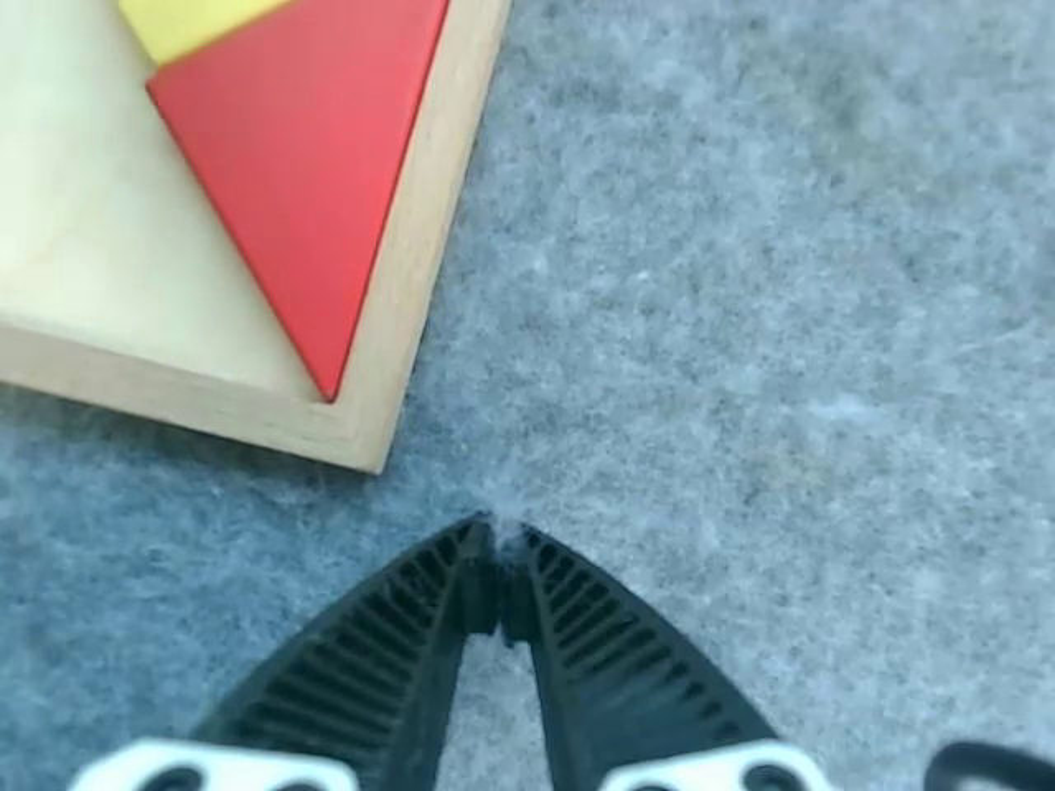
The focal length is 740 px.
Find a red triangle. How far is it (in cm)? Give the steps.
Position in the image: (290, 114)
Edge pixels: (177, 140), (390, 201)
Size in pixels = √((390 − 177)² + (201 − 140)²) = 222 px
Physical size ≈ 3.9 cm
Depth = focal length × physical size / size in pixels = 740 × 3.9 / 222 = 13.0 cm
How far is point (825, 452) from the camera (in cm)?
13.9
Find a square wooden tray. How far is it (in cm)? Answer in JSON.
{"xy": [134, 308], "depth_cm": 13.6}
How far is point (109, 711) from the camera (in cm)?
12.8
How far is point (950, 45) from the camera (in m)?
0.151
